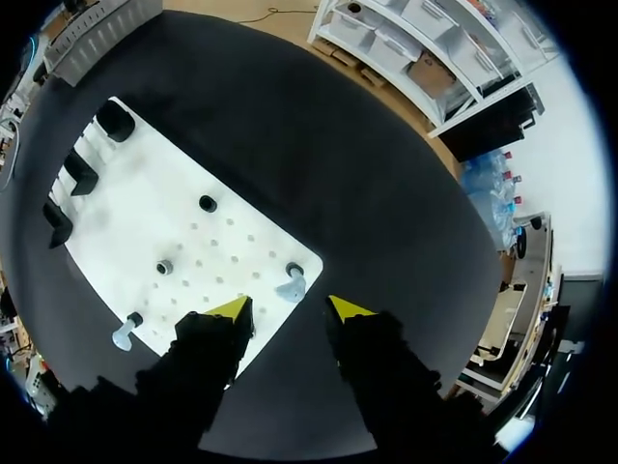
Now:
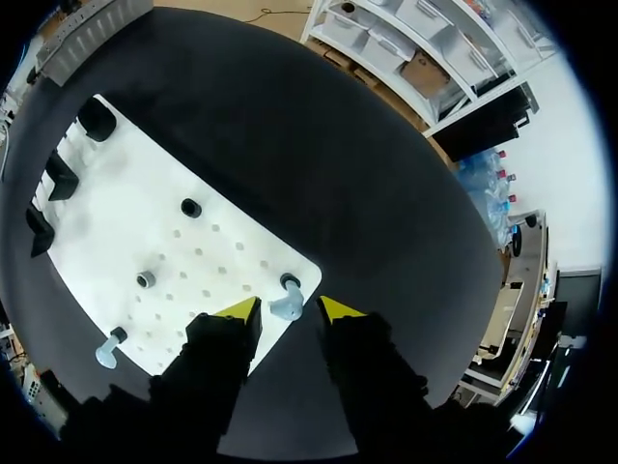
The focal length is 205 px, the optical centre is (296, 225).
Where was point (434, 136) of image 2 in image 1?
[440, 137]
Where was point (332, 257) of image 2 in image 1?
[334, 250]
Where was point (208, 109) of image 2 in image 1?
[221, 114]
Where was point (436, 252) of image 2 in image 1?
[434, 249]
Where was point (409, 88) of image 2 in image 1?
[416, 88]
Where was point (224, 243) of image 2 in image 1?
[237, 235]
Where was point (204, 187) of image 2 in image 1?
[219, 185]
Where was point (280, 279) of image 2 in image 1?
[286, 267]
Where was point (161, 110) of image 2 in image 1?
[177, 113]
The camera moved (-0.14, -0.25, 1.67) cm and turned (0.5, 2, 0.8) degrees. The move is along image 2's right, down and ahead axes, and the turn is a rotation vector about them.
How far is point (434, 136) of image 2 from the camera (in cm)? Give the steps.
Match in image 1: (440, 137)
Lens distortion: too large to triangulate
Depth by eye ≈ 120.9 cm
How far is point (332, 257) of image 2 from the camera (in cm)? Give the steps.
Match in image 1: (334, 250)
Lens distortion: small
Without the rotation = (334, 250) rotated by (-0.5, -2, -0.8) degrees = (327, 251)
Disparity in y = 251 − 257 = -6 px, too small to triangulate
Depth by eye ≈ 15.1 cm
